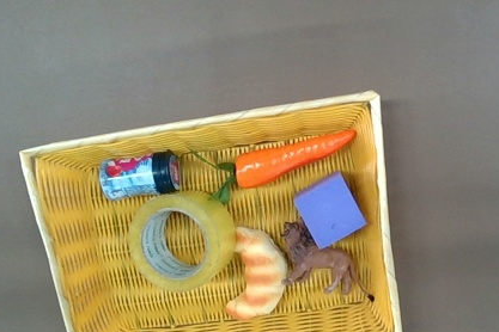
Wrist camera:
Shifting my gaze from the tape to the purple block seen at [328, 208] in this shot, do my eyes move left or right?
right

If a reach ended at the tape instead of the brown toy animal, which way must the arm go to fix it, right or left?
right

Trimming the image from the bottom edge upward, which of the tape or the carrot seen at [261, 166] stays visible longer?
the carrot

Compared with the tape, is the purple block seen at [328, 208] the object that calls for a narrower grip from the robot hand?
yes

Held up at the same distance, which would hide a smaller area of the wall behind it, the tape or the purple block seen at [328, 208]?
the purple block

